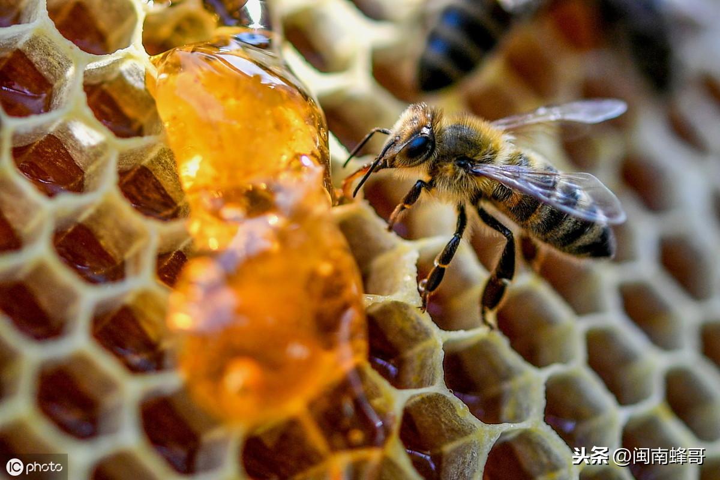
1. Could you estimate how far the honeybee at 499,183 is from the camera?
[1] 5.2 cm [2] 2.5 cm [3] 22.9 cm [4] 10.9 cm
1
